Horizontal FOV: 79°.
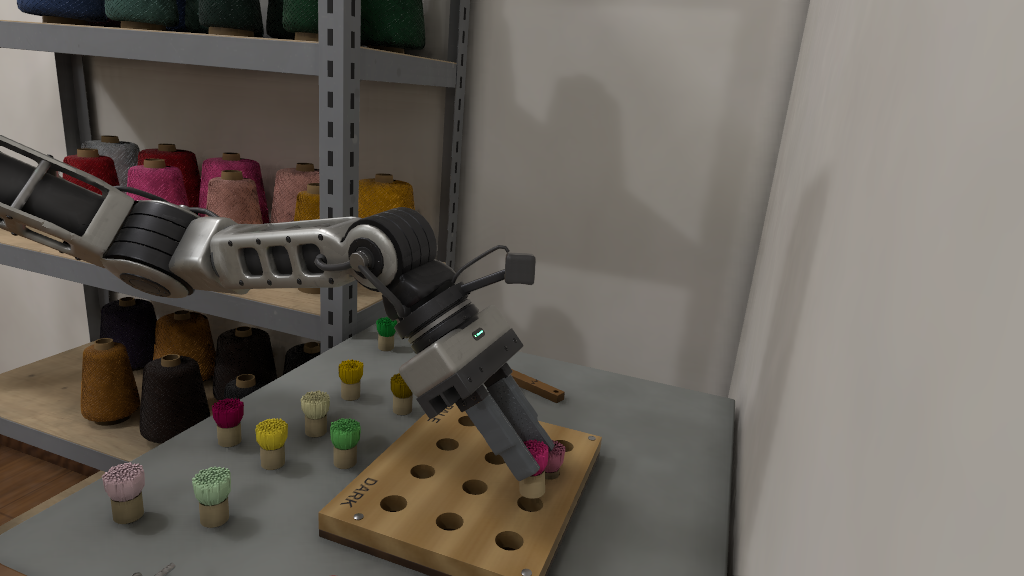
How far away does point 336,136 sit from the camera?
830 millimetres

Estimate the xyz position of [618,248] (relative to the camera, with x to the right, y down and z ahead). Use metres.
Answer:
(0.193, -0.072, 1.140)

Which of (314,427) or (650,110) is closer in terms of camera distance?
(314,427)

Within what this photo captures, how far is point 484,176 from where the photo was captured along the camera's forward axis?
3.917ft

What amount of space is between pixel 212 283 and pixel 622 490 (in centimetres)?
45.0

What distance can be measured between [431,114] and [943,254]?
43.80 inches

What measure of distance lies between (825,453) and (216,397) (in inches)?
52.90

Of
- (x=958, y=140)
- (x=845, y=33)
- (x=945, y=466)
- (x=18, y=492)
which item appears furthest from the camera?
(x=18, y=492)

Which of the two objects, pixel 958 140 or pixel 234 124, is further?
pixel 234 124

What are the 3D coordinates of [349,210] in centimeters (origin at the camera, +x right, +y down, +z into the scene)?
(-22.5, -10.7, 87.0)

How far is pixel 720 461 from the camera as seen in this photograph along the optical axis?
2.230 feet

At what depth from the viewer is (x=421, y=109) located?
3.948 feet

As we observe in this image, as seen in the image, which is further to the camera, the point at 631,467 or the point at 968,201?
the point at 631,467

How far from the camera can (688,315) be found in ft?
3.698

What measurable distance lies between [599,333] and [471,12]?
0.631 m

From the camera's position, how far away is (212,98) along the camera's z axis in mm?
1364

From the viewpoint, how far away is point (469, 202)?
121.8 cm

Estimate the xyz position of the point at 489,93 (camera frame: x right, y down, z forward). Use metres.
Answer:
(-0.041, -0.356, 1.149)

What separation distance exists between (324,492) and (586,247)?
2.341 ft

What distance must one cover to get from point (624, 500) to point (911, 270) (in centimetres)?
45.5

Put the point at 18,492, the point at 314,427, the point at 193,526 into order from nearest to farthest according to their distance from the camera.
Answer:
1. the point at 193,526
2. the point at 314,427
3. the point at 18,492

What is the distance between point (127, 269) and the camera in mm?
612

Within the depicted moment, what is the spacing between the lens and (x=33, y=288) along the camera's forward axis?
1.732 metres
